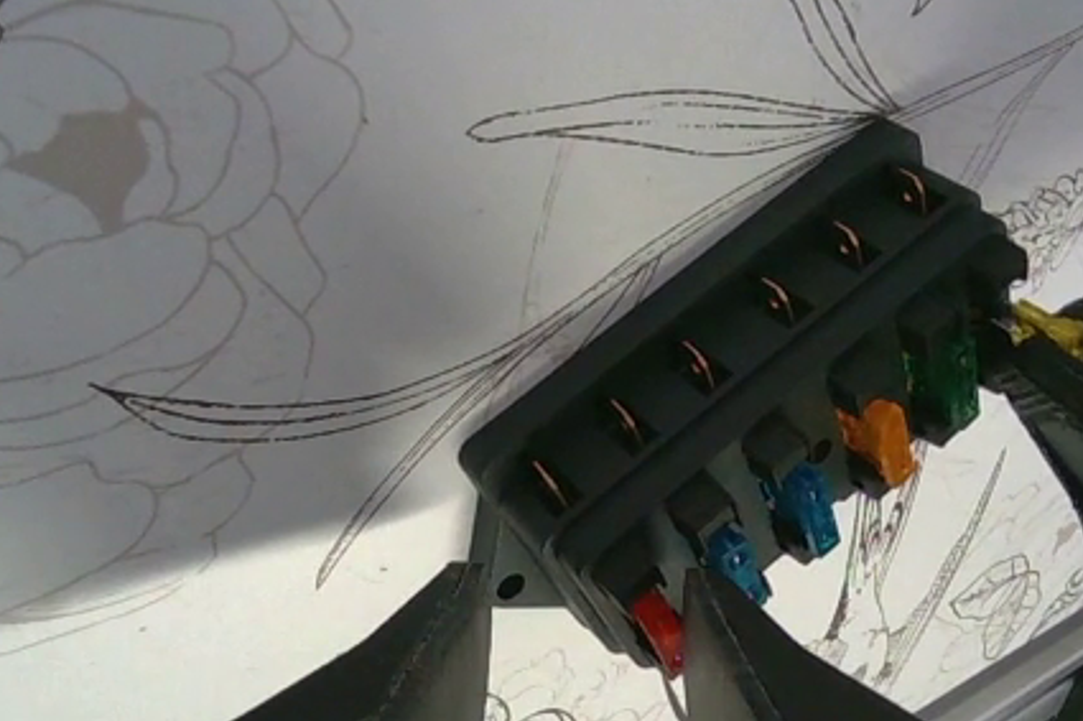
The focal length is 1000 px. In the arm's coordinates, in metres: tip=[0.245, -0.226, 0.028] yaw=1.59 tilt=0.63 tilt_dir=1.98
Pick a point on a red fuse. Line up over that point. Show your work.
Red fuse: pixel (656, 622)
Where the gripper would land: (541, 572)
Error right in the image: about 0.012 m
Error up in the image: about -0.007 m
Image right, in the arm's axes = (cos(yaw), sin(yaw)) = (cos(1.59), sin(1.59)) = (-0.019, 1.000)
Image up, in the arm's axes = (-sin(yaw), cos(yaw)) = (-1.000, -0.019)
Move = error right * image right + error up * image up = 0.012 * (-0.019, 1.000) + (-0.007) * (-1.000, -0.019) = (0.007, 0.012) m
Target = tip + move = (0.245, -0.226) + (0.007, 0.012) = (0.252, -0.214) m
Distance to move = sqrt(0.007^2 + 0.012^2) = 0.014 m
Lined up to begin with (within 0.02 m)? 0.014 < 0.02, so yes
